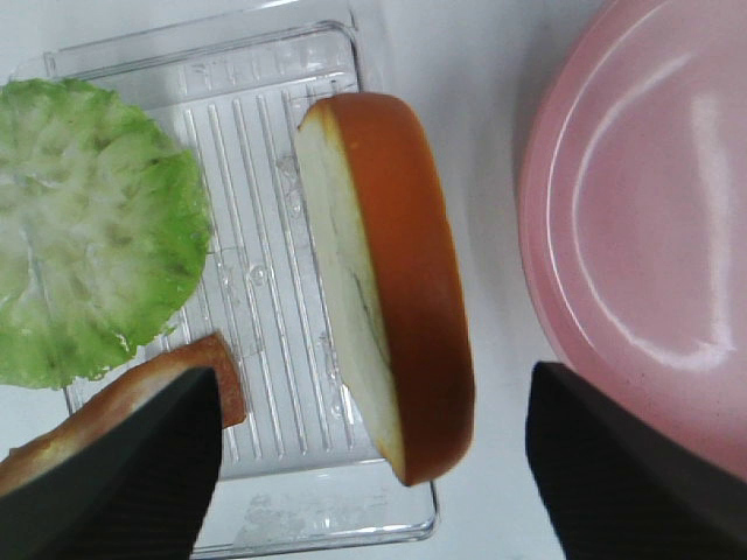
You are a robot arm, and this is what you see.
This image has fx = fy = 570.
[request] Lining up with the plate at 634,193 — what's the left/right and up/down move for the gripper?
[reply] right: 10.8 cm / up: 1.3 cm
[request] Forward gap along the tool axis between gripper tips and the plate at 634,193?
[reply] 12.4 cm
